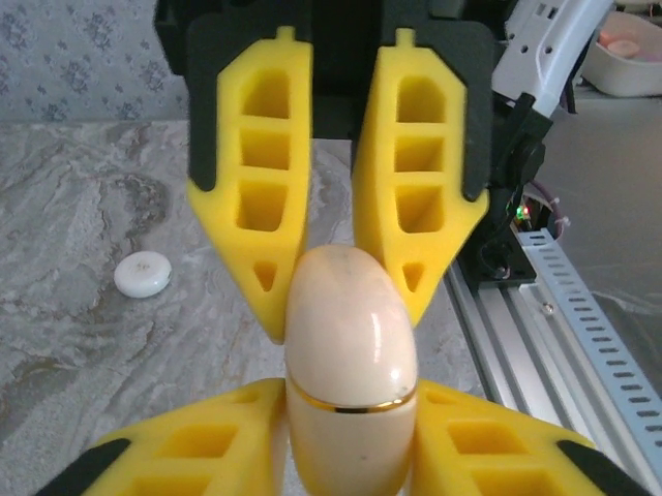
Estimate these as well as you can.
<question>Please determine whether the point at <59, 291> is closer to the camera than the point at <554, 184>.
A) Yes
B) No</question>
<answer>A)</answer>
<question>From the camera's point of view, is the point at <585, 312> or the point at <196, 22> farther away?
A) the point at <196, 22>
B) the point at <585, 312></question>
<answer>B)</answer>
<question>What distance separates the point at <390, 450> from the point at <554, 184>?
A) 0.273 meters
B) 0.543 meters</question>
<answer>B)</answer>
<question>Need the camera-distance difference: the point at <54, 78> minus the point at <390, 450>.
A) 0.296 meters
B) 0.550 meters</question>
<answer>B)</answer>
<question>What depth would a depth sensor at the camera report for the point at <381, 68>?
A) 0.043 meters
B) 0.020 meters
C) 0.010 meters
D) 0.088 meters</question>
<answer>D)</answer>
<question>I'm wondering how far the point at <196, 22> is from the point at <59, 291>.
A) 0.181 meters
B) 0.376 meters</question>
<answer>B)</answer>
